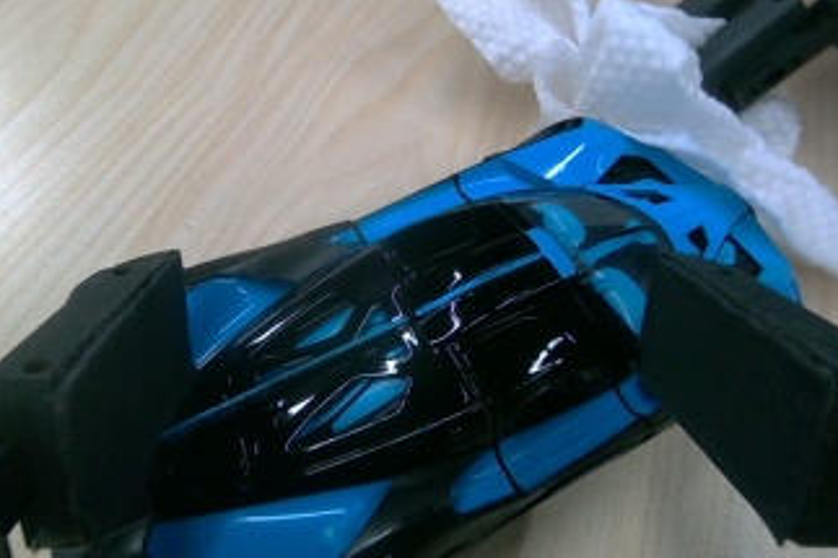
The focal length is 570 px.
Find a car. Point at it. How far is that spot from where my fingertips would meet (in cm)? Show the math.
Where the fingertips would meet: at (409, 284), depth: about 11.4 cm
Car: at (419, 388), depth: about 9.1 cm
Forward = object depth - fingertip depth = 9.1 - 11.4 = -2.3 cm
Right of the fingertips: about 0.0 cm
Down from the fingertips: about 1.5 cm
Distance = sqrt(forward^2 + right^2 + down^2) = sqrt((-2.3)^2 + 0.0^2 + 1.5^2) = 2.7 cm
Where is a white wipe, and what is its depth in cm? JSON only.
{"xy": [605, 58], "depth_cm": 12.7}
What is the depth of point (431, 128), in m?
0.17
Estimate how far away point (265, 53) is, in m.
0.19
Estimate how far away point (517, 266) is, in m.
0.10
